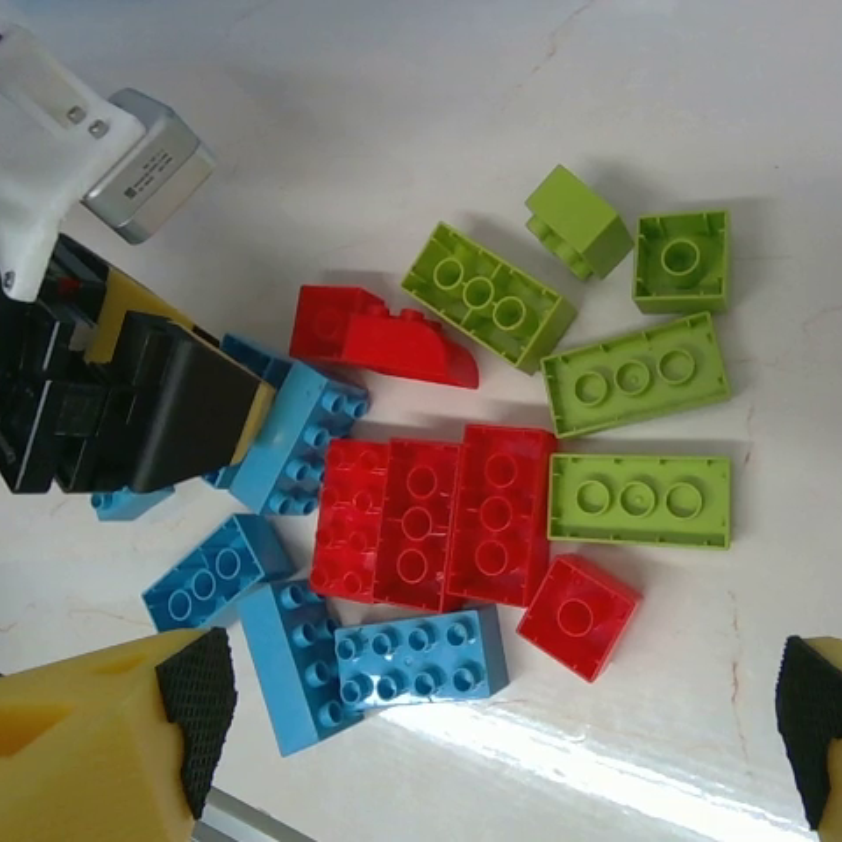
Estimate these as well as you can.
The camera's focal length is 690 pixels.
Q: relative to the lime green brick at (576, 223), is the small blue brick at (241, 556) left or right in the picture?
A: Left.
Q: In this photo, which way must the lime green brick at (576, 223) travel vertically to reach the small blue brick at (241, 556): up or down?
A: Down.
Q: For grasp planning: is the width of the small blue brick at (241, 556) less than 10 mm? Return a boolean.
A: False
Q: Fingers open to 45 mm. Is the lime green brick at (576, 223) too wide for them? Return a boolean.
A: False
